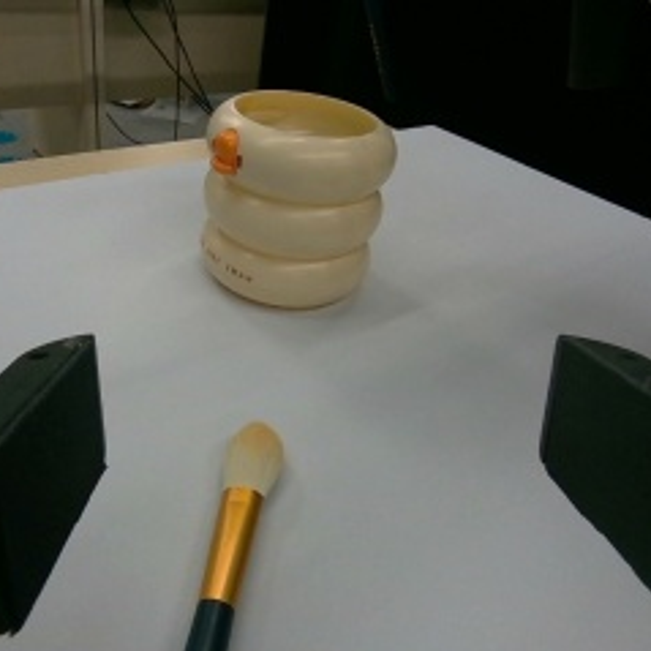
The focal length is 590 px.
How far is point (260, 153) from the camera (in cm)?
28.9
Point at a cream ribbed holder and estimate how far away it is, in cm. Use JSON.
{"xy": [300, 145], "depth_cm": 28.5}
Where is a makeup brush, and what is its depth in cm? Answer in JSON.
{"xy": [251, 464], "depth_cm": 23.2}
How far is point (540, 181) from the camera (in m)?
0.590
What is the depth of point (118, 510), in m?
0.223
